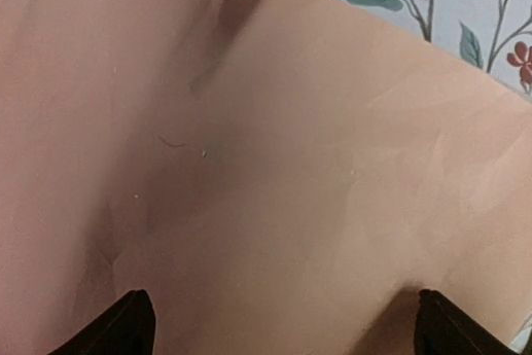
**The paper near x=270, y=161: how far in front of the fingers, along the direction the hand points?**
Approximately 42mm.

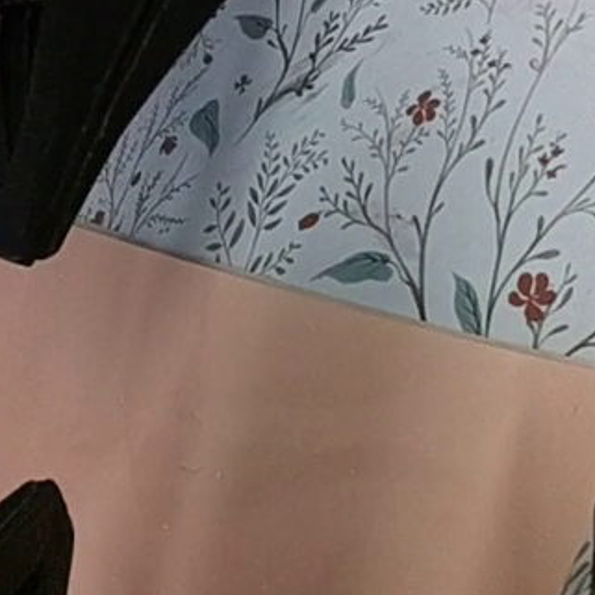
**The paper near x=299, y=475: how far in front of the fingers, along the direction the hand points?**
Approximately 80mm.

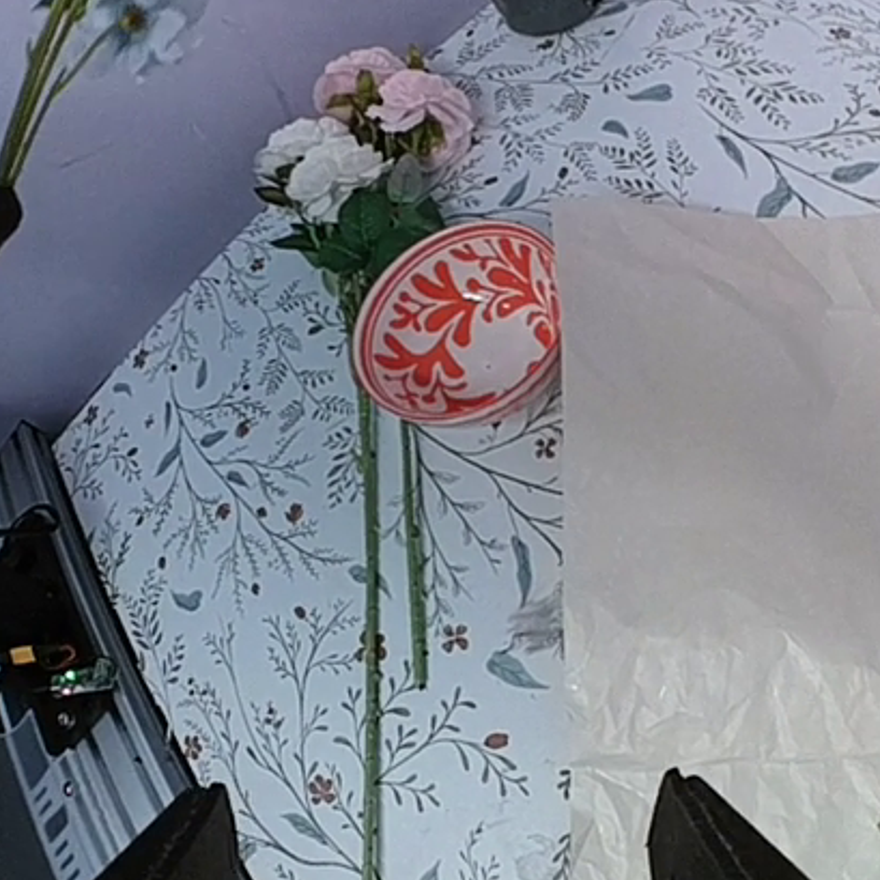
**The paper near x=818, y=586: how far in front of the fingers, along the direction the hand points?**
Approximately 154mm.

